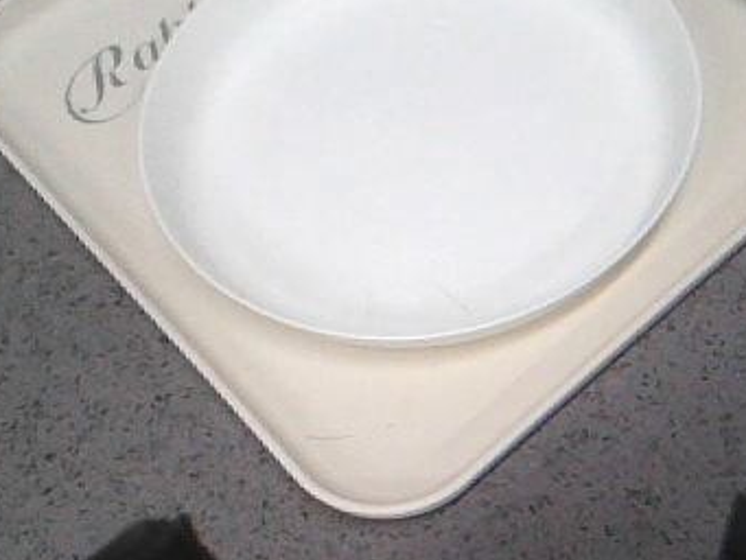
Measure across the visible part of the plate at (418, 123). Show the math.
Actual size ~ 18.3 cm
Opposite edges: (141, 124), (698, 124)
Size in pixels = 698 - 141 = 557 px
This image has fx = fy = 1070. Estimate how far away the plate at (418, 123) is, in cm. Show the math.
Distance = focal length * actual size / size in pixels = 1070 * 18.3 / 557 = 35.2 cm
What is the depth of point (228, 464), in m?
0.317
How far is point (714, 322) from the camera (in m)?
0.323
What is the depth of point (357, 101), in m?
0.376
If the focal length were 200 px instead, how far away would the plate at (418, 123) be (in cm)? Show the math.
Distance = focal length * actual size / size in pixels = 200 * 18.3 / 557 = 6.6 cm
